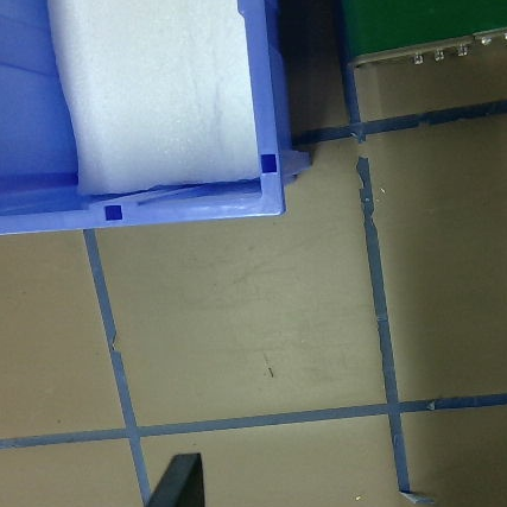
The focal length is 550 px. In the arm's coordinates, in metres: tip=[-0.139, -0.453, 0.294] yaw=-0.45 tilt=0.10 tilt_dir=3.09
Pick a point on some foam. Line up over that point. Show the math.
Foam: pixel (152, 62)
Going straight down, the gripper lands at: (373, 282)
Error right in the picture: about -0.157 m
Error up in the picture: about 0.171 m
Picture right, in the arm's axes = (cos(yaw), sin(yaw)) = (cos(-0.45), sin(-0.45)) = (0.900, -0.435)
Picture up, in the arm's axes = (-sin(yaw), cos(yaw)) = (0.435, 0.900)
Move = error right * picture right + error up * picture up = -0.157 * (0.900, -0.435) + 0.171 * (0.435, 0.900) = (-0.067, 0.222) m
Target = tip + move = (-0.139, -0.453) + (-0.067, 0.222) = (-0.206, -0.231) m
Distance to move = sqrt((-0.067)^2 + 0.222^2) = 0.232 m
Lined up already (within 0.02 m)? 0.232 >= 0.02, so no
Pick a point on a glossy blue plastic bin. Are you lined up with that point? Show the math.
Glossy blue plastic bin: pixel (5, 116)
Going straight down, the gripper lands at: (373, 282)
Error right in the picture: about -0.236 m
Error up in the picture: about 0.129 m
Picture right, in the arm's axes = (cos(yaw), sin(yaw)) = (cos(-0.45), sin(-0.45)) = (0.900, -0.435)
Picture up, in the arm's axes = (-sin(yaw), cos(yaw)) = (0.435, 0.900)
Move = error right * picture right + error up * picture up = -0.236 * (0.900, -0.435) + 0.129 * (0.435, 0.900) = (-0.156, 0.219) m
Target = tip + move = (-0.139, -0.453) + (-0.156, 0.219) = (-0.295, -0.234) m
Distance to move = sqrt((-0.156)^2 + 0.219^2) = 0.269 m
Lined up (within 0.02 m)? 0.269 >= 0.02, so no
